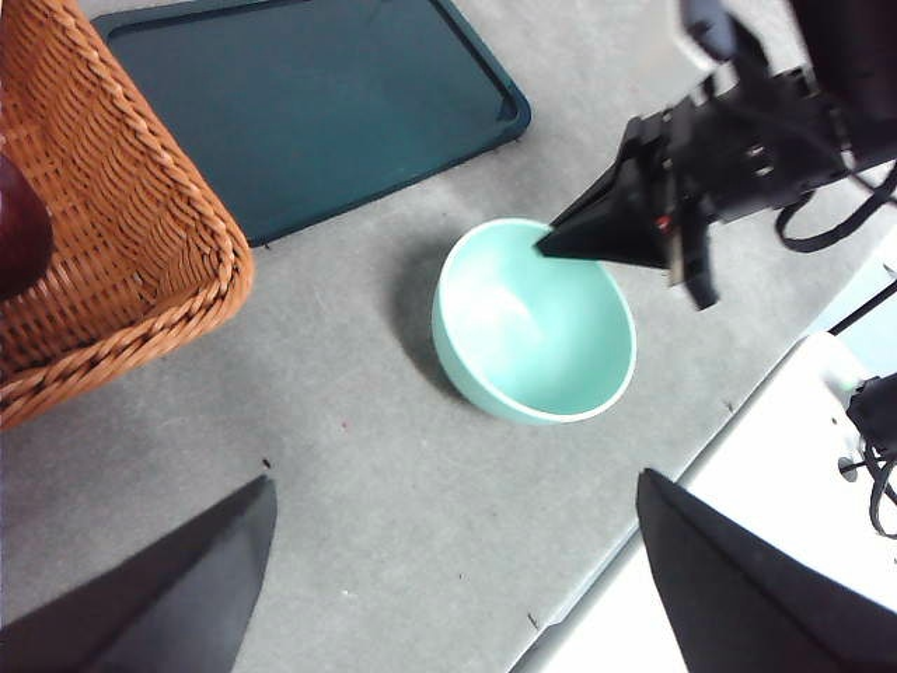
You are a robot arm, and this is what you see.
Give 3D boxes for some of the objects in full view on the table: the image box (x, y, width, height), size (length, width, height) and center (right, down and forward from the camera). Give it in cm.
mint green bowl: [432, 219, 204, 206]; [11.6, 11.5, 5.5]; [4.0, 0.2, 36.8] cm

